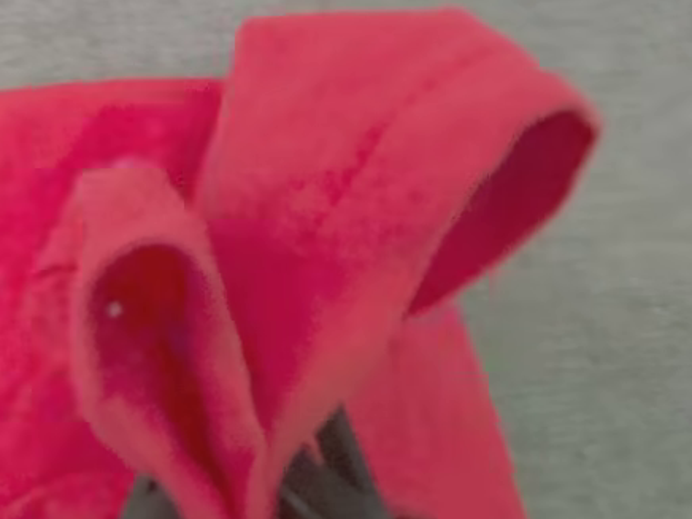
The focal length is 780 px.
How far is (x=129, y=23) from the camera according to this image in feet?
0.651

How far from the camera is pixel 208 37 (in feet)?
0.648

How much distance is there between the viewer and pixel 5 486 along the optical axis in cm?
15.8

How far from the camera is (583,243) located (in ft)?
0.626

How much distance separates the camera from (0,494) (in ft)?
0.521

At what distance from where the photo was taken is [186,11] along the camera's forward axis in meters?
0.200
